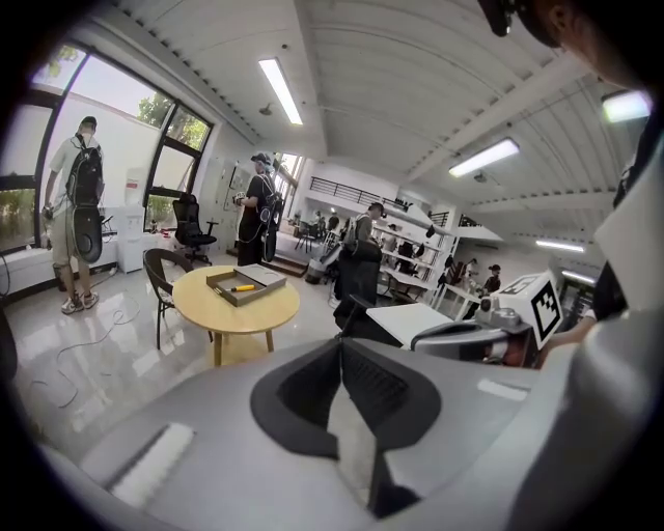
If you measured straight from the point at (311,298) to the point at (265,140) with a ruler, what would you get? Reply in plain English.
Answer:
The point at (311,298) and the point at (265,140) sit about 13.0 ft from each other.
Which is the far one, the point at (457,325) or the point at (369,286)? Reply in plain English.
Answer:
Of the point at (457,325) and the point at (369,286), the one farther from the camera is the point at (369,286).
How far is the point at (399,271) from where the picture was taken? Reply in plain English.
Answer:
Seen from the camera, the point at (399,271) lies at a depth of 10.9 ft.
Is distance camera to the point at (330,270) smaller than 30 ft?
Answer:
yes
At what distance from the camera does the point at (390,287) appear? Reply in plain English.
Answer:
The camera's distance to the point at (390,287) comes out to 9.3 ft.
camera to the point at (311,298) distance pls
Reply in plain English.
Answer:
Measured from the camera, the point at (311,298) is 7.9 ft away.
please estimate depth for the point at (265,140)
Reply in plain English.
Answer:
Along the camera's viewing axis, the point at (265,140) is 10.3 ft out.
Measure the point at (330,270) to the point at (390,287), straight line. Reply in plain English.
Answer:
The vector from the point at (330,270) to the point at (390,287) has a length of 4.3 ft.
